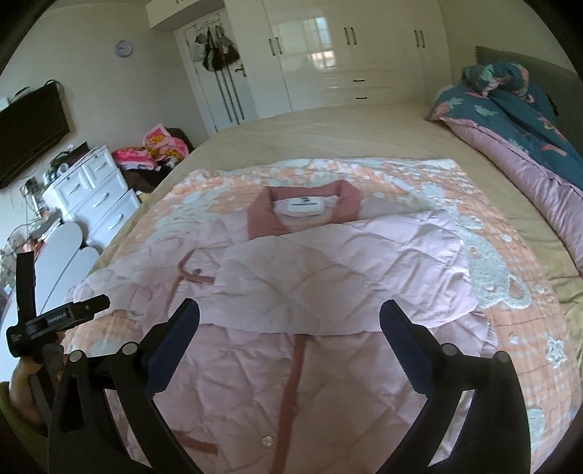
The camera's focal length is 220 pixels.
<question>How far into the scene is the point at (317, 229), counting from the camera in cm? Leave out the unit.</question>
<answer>34.5</answer>
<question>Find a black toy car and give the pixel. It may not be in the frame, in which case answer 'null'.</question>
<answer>null</answer>
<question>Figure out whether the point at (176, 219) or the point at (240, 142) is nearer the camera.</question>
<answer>point at (176, 219)</answer>
